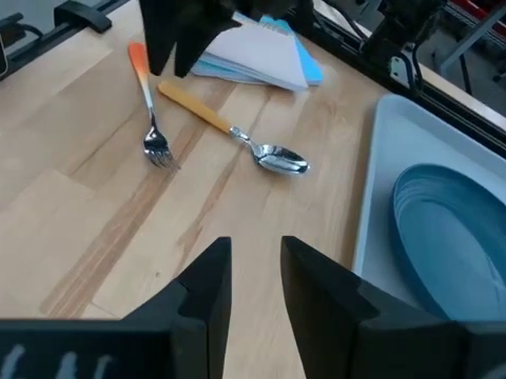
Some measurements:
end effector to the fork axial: 227 mm
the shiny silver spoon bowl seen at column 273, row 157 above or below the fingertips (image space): Above
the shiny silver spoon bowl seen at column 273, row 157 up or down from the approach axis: Down
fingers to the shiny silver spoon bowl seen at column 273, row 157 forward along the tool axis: 260 mm
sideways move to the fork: Left 73 mm
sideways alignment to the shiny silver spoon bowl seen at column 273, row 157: Right 45 mm
